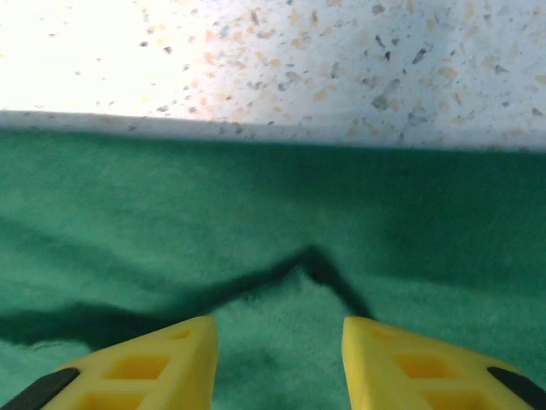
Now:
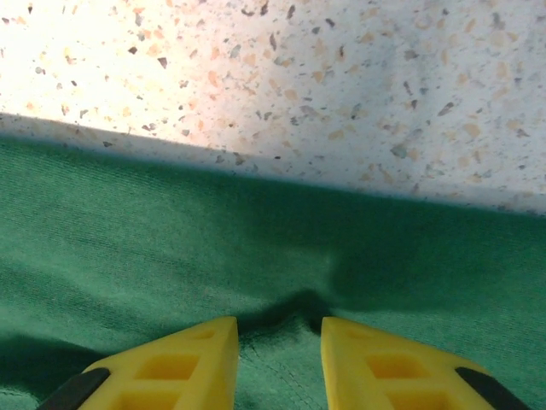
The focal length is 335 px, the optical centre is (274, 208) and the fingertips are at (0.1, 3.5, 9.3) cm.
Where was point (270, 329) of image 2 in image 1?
[276, 281]
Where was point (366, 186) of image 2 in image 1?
[354, 141]
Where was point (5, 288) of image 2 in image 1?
[63, 259]
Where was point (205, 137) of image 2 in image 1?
[208, 112]
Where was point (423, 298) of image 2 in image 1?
[420, 246]
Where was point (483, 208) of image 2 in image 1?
[471, 151]
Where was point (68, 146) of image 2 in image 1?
[102, 133]
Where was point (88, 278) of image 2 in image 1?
[123, 246]
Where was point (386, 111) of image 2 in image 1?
[363, 66]
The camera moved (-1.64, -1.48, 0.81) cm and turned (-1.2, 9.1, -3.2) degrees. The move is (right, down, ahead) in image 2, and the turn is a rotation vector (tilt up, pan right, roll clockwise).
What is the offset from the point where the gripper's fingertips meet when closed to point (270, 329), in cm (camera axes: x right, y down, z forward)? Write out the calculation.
Match in image 1: (276, 281)
Lens distortion: small
With the camera's turn undone = (276, 281) rotated by (1.2, -9.1, 3.2) degrees = (219, 273)
Parallax in y = 273 − 329 = -56 px
Pixels from centre = 273 − 208 = 65 px
Depth = (focal length × move down − pixels from centre × move ahead) / parallax = (335 × (-1.48) − 65 × 0.81) / (-56) = (-495.8 − 52.65) / (-56) = -548.45 / (-56) = 9.8 cm
Right of the camera = (x − centre x) × depth / focal length = (270 − 274) × 9.8 / 335 = -0.1 cm
Down from the camera = (y − centre y) × depth / focal length = (329 − 208) × 9.8 / 335 = 3.5 cm
Offset = (right, down, depth) − fingertips = (-0.1, 3.5, 9.8) − (0.1, 3.5, 9.3) = (-0.2, 0.0, 0.5) cm
Between the fingers? yes
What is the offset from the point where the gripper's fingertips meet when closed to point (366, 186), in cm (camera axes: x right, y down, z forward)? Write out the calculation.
Match in image 1: (354, 141)
Lens distortion: small
With the camera's turn undone = (354, 141) rotated by (1.2, -9.1, 3.2) degrees = (303, 138)
Parallax in x = 303 − 366 = -63 px
Pixels from centre = 303 − 274 = 29 px
Depth = (focal length × move right − pixels from centre × move ahead) / parallax = (335 × (-1.64) − 29 × 0.81) / (-63) = (-549.4 − 23.49) / (-63) = -572.89 / (-63) = 9.1 cm
Right of the camera = (x − centre x) × depth / focal length = (366 − 274) × 9.1 / 335 = 2.5 cm
Down from the camera = (y − centre y) × depth / focal length = (186 − 208) × 9.1 / 335 = -0.6 cm
Offset = (right, down, depth) − fingertips = (2.5, -0.6, 9.1) − (0.1, 3.5, 9.3) = (2.4, -4.1, -0.2) cm
Between the fingers? no
